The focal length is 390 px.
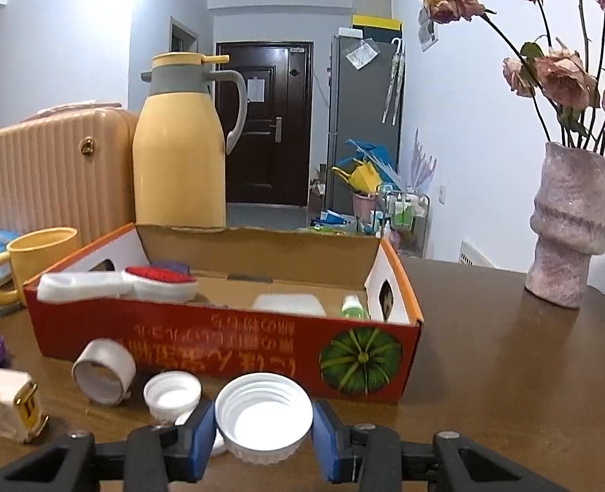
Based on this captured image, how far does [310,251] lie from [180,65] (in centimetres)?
32.1

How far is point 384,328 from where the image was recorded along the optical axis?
253 mm

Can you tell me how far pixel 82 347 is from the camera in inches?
11.04

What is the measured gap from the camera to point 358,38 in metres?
2.74

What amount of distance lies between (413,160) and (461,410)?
7.815 feet

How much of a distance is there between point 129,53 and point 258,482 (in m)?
2.96

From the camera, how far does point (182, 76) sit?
49.8 cm

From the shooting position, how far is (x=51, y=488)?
0.05 metres

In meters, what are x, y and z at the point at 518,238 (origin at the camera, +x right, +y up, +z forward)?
(0.660, 0.051, 1.058)

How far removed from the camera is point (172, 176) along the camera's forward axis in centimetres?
51.3

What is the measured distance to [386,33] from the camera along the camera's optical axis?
2.78m

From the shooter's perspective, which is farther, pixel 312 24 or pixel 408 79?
pixel 312 24

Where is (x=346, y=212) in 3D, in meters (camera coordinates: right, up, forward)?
(0.354, 0.271, 3.097)

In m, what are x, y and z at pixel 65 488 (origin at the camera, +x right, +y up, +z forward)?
(-0.045, -0.044, 0.052)

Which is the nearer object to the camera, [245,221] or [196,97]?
[196,97]

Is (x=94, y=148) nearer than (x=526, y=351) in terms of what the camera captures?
No

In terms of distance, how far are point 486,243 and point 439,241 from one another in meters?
0.54

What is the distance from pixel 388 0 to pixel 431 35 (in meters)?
1.66

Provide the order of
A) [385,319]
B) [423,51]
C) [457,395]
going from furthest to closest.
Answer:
1. [423,51]
2. [385,319]
3. [457,395]

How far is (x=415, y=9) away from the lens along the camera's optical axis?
89.84 inches

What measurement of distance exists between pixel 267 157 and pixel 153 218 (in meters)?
4.27

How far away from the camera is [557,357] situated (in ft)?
1.17

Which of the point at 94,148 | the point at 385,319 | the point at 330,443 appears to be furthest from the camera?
the point at 94,148
